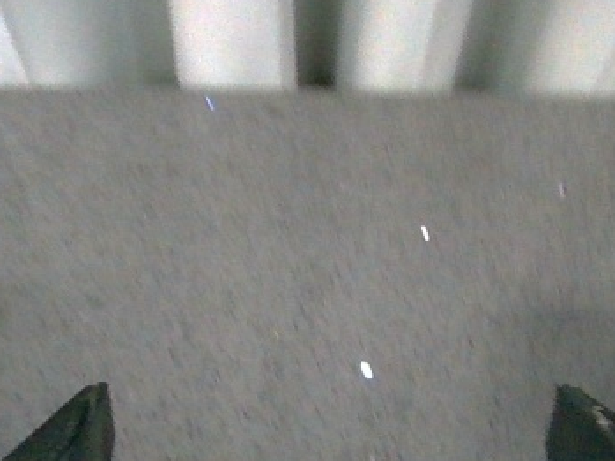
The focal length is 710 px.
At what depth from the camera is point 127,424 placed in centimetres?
31.3

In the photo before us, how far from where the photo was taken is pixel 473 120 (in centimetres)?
49.0

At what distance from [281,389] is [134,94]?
0.857 feet

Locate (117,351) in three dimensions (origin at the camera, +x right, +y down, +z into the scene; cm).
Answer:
(-9.4, 6.0, 34.1)

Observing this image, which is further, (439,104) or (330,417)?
(439,104)

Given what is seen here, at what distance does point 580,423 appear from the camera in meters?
0.09

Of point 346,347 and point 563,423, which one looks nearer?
point 563,423

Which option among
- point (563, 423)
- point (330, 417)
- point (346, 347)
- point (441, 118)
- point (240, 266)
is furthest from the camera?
point (441, 118)

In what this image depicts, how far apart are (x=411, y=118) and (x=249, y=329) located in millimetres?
209

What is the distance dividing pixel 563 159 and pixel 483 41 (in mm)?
110

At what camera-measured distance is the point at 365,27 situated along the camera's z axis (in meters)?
0.48

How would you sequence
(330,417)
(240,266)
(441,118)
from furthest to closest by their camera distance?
(441,118) > (240,266) > (330,417)

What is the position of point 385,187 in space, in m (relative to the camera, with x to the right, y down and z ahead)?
(0.047, -0.026, 0.437)

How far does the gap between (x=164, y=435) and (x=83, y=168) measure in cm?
19.9

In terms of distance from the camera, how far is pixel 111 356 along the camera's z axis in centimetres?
33.9

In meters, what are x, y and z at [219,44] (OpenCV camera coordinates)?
(-0.060, -0.125, 0.477)

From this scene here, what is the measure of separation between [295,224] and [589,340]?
0.551 ft

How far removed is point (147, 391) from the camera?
1.069ft

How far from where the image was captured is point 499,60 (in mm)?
532

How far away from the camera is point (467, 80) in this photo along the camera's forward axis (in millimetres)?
529

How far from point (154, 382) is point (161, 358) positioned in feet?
0.05

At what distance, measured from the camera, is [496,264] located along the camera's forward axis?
0.40 metres

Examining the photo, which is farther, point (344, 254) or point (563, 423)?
point (344, 254)
